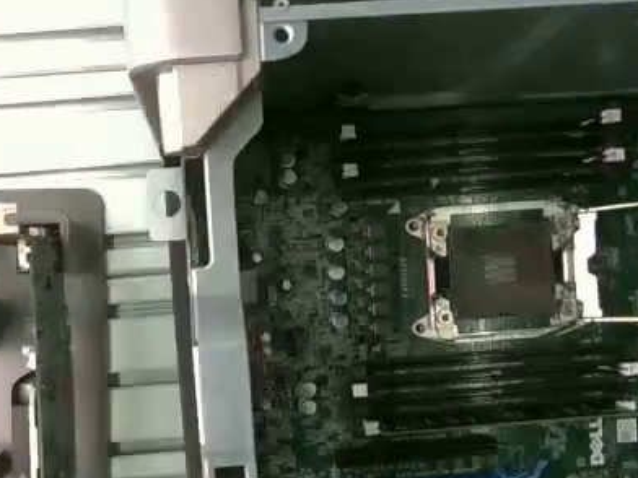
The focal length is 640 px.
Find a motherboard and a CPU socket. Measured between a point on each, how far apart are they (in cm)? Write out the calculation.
Motherboard: at (500, 308), depth ≈ 35.4 cm
CPU socket: at (500, 259), depth ≈ 35.4 cm
Difference across the image ≈ 2.7 cm
Depth difference = 35.4 − 35.4 = 0.0 cm
Distance = √(difference across the image² + depth difference²) = √(2.7² + 0.0²) = 2.7 cm
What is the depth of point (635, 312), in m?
0.353
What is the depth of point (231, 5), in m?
0.200
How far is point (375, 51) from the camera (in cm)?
25.0
